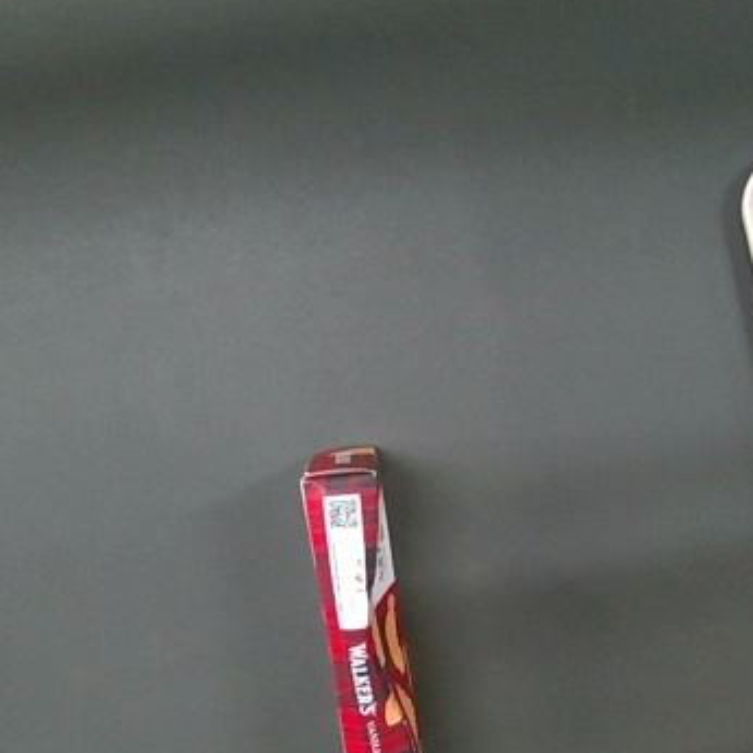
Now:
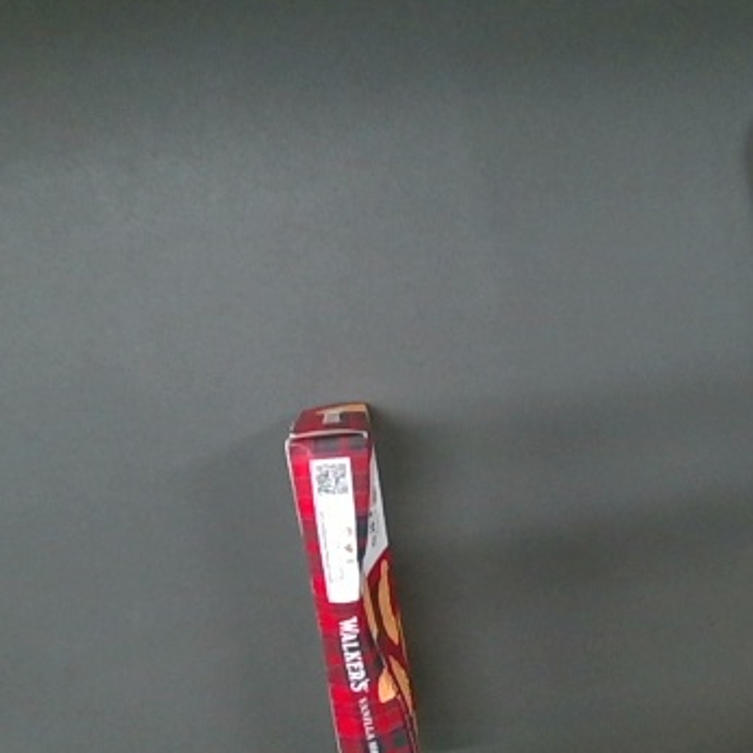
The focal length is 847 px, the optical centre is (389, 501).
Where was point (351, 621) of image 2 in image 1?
[360, 647]
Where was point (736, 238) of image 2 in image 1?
[718, 294]
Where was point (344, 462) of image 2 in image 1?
[355, 498]
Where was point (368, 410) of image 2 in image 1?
[377, 453]
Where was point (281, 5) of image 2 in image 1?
[300, 87]
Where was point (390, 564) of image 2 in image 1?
[397, 599]
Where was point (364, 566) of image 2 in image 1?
[373, 597]
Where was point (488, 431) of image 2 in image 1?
[489, 473]
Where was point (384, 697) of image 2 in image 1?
[390, 721]
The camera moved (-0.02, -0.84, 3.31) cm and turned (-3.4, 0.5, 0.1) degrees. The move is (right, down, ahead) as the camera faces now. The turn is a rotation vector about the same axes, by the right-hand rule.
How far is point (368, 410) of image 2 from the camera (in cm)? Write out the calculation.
In image 1: (377, 453)
Lens distortion: small
Corrected for the turn = (377, 453) rotated by (3.4, -0.5, -0.1) degrees = (369, 402)
Parallax in y = 402 - 410 = -8 px, too small to triangulate
Estimated depth ≈ 50.9 cm
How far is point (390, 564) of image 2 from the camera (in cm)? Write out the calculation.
In image 1: (397, 599)
Lens distortion: small
Corrected for the turn = (397, 599) rotated by (3.4, -0.5, -0.1) degrees = (390, 548)
Parallax in y = 548 - 564 = -16 px
Pixels from centre = 548 - 501 = 47 px
Depth = (focal length × move down - pixels from centre × move ahead) / parallax = (847 × (-0.84) - 47 × 3.31) / (-16) = (-711.48 - 155.57) / (-16) = -867.05 / (-16) = 54.2 cm
